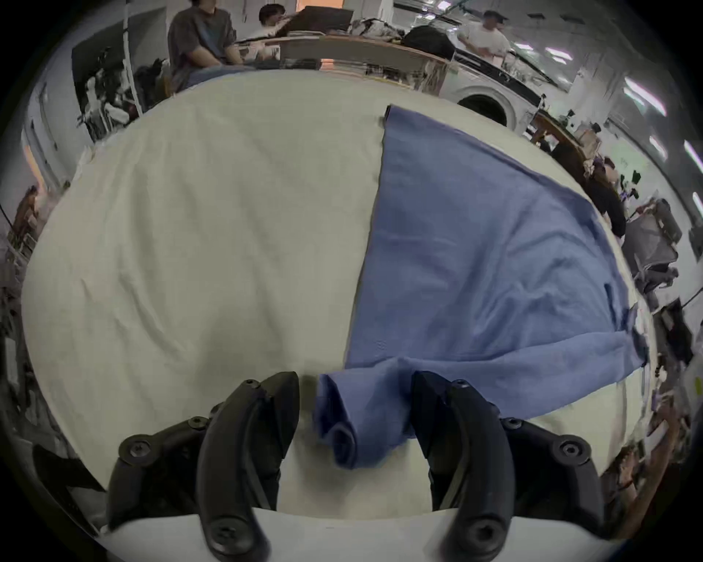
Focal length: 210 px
Query: Which is closest to the camera between the point at (409, 105) and the point at (326, 100)?
[a] the point at (326, 100)
[b] the point at (409, 105)
Result: a
Query: Which is closest to the camera between the point at (231, 119) and the point at (210, 145)?
[a] the point at (210, 145)
[b] the point at (231, 119)
Result: a
Query: So how far away from us is the point at (167, 257) in this picture?
[a] 5in
[b] 7in
Result: a
Query: Let me know the depth of the point at (196, 194).
[a] 5in
[b] 3in
Result: a
